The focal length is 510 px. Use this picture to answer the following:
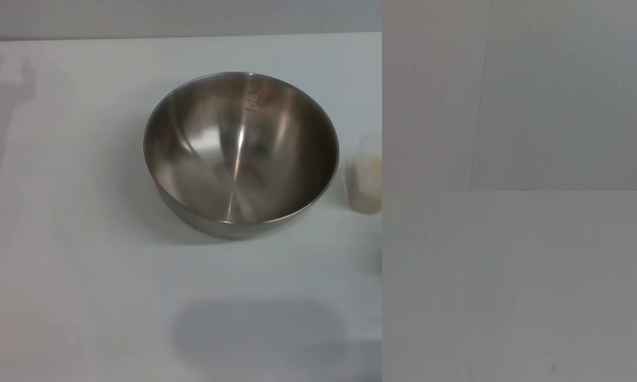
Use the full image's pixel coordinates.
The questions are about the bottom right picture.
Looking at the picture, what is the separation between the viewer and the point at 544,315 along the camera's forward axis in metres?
0.533

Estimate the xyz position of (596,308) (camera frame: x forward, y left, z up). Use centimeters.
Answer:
(53.3, -8.8, -2.2)

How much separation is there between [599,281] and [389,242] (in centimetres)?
21.7

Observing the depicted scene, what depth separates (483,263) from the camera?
524 mm

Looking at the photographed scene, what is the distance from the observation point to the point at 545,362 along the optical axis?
1.775 feet

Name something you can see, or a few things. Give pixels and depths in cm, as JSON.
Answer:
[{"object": "grey wall", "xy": [477, 210], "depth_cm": 51.5}]

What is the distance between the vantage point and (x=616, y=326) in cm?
53.6

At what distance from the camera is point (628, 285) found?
0.530m

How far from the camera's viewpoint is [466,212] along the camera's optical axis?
515mm

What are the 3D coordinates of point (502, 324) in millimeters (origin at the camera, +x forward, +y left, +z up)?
(534, 7, -39)

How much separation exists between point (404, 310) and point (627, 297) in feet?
0.746

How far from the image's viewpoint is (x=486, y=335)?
21.08 inches

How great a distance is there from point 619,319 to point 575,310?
0.149 ft

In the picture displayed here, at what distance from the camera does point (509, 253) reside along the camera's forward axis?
0.522 m

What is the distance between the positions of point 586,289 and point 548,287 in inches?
1.49
